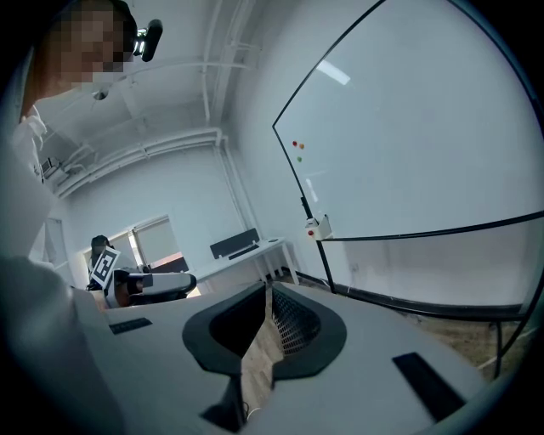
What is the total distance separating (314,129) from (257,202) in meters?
1.883

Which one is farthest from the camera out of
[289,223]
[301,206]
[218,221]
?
[218,221]

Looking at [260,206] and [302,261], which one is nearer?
[302,261]

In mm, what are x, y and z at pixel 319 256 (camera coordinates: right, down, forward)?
(587, 443, 1443)

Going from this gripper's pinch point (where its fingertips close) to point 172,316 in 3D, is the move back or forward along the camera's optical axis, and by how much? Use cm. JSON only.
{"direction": "back", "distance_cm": 5.6}

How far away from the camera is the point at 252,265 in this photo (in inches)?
84.90

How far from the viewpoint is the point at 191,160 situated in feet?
6.655

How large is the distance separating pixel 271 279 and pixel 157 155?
3.118m

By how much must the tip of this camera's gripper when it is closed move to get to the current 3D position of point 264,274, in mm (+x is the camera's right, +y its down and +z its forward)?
(-84, 966, 2127)

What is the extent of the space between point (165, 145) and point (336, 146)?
8.034ft

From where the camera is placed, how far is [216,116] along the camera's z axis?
2.112 meters

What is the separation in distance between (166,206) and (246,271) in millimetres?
1749

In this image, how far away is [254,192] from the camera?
2.387 metres

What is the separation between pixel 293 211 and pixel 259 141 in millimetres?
1137

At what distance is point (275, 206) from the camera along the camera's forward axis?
189.6 centimetres

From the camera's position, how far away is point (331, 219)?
0.715m

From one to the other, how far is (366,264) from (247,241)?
1.698 meters

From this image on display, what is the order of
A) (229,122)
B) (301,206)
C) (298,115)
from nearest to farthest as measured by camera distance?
(298,115), (301,206), (229,122)

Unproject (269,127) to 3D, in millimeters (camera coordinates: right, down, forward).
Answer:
(1, -1136, 1409)

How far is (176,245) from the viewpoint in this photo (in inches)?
70.17

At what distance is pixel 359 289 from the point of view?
1.035 m

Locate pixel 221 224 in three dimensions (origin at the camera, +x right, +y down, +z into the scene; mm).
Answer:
(-820, 99, 2108)

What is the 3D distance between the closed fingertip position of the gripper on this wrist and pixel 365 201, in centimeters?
61.0

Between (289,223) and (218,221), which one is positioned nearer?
(289,223)

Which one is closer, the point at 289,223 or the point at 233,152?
the point at 289,223

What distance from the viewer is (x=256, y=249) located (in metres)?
1.748

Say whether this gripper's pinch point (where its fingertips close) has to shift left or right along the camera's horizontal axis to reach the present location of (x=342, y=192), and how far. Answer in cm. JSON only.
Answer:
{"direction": "right", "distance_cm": 37.6}
